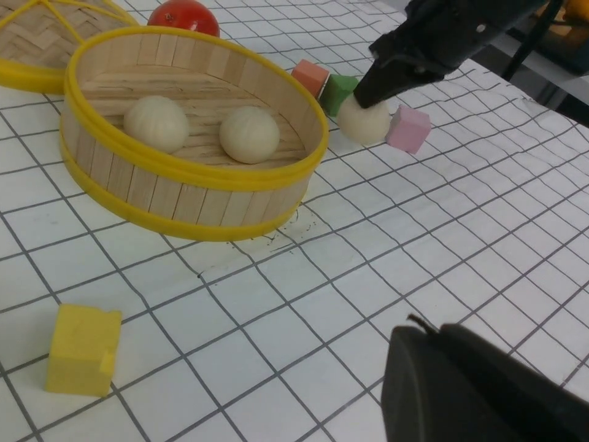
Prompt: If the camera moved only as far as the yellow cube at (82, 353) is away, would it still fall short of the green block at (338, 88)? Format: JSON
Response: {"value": "yes"}

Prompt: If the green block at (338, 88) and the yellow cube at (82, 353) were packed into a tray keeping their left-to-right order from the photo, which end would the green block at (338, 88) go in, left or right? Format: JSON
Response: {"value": "right"}

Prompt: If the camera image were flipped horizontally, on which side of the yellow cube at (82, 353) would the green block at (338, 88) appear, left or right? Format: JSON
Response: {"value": "left"}

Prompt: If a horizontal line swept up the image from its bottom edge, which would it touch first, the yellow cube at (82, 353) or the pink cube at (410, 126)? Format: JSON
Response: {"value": "the yellow cube"}

